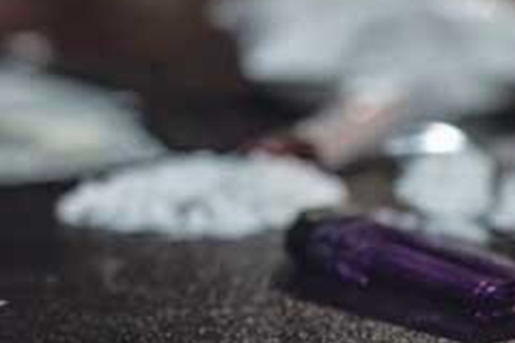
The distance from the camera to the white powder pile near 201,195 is eighty-two centimetres.
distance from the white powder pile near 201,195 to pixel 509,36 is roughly nineteen centimetres
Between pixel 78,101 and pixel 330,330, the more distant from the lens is pixel 78,101.
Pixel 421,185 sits eighty-three centimetres from the camera.
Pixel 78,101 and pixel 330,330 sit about twenty-two centimetres from each other.
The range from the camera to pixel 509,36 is ninety-eight centimetres.
